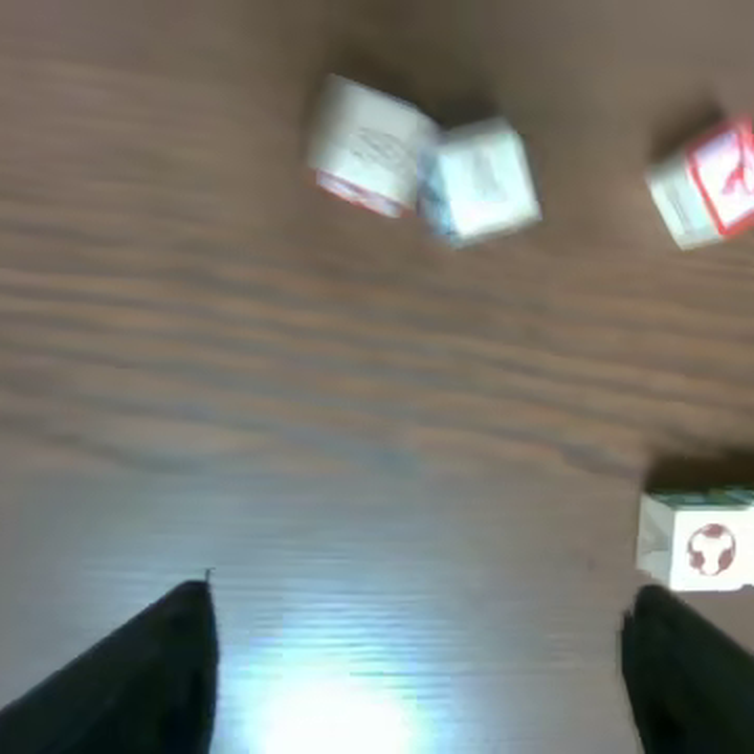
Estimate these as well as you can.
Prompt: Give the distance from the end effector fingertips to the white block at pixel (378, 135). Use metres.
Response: 0.173 metres

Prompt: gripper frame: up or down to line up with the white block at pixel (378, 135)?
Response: up

